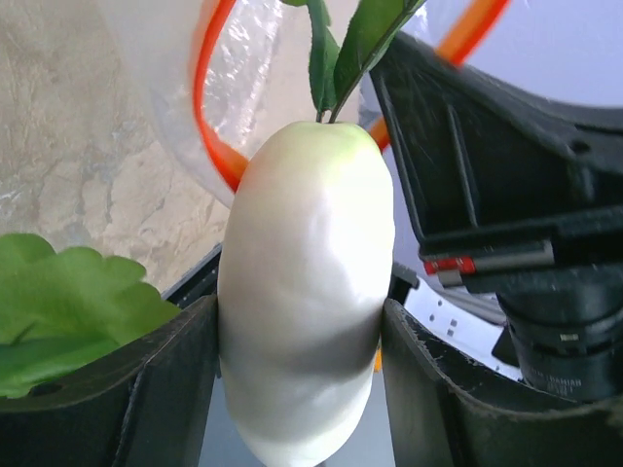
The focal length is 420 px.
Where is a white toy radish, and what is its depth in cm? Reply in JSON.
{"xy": [309, 233], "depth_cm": 11.5}
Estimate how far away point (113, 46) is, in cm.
24.1
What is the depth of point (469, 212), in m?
0.166
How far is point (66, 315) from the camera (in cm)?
12.7
